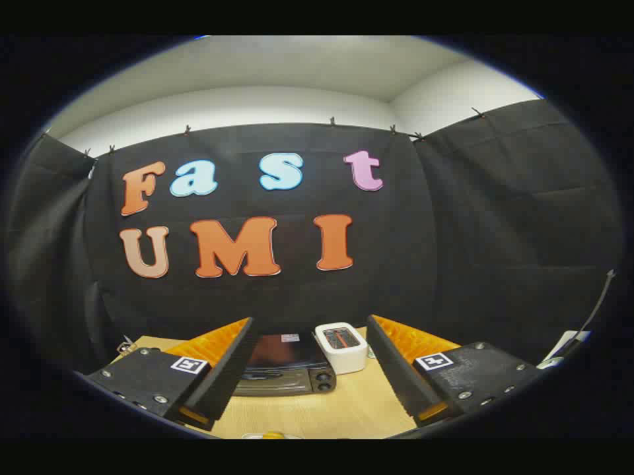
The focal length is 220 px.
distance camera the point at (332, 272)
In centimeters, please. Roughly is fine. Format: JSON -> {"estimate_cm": 92}
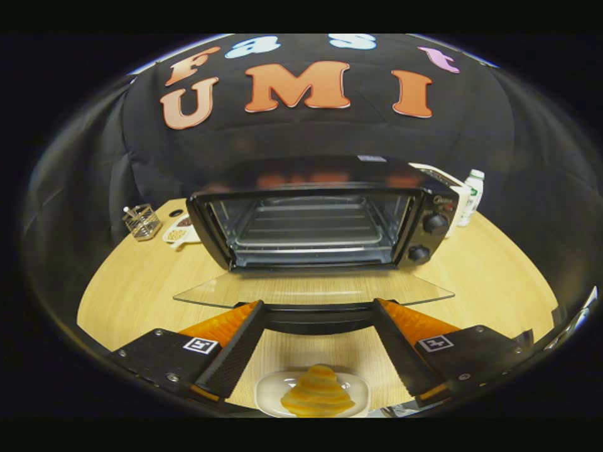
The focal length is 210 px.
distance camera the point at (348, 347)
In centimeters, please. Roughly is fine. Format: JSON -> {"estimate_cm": 24}
